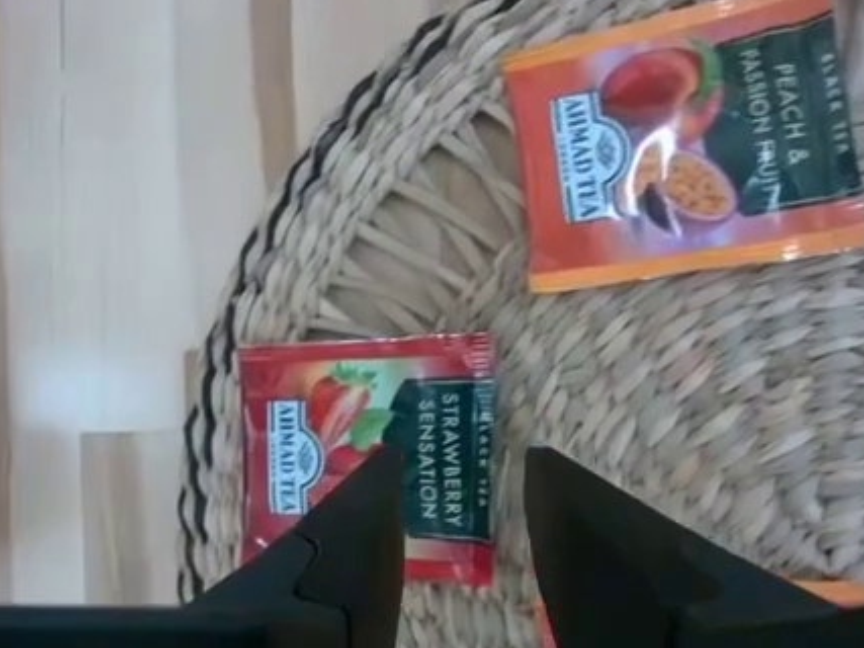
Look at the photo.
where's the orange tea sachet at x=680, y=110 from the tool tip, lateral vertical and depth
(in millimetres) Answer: 57 mm to the right; 56 mm up; 72 mm forward.
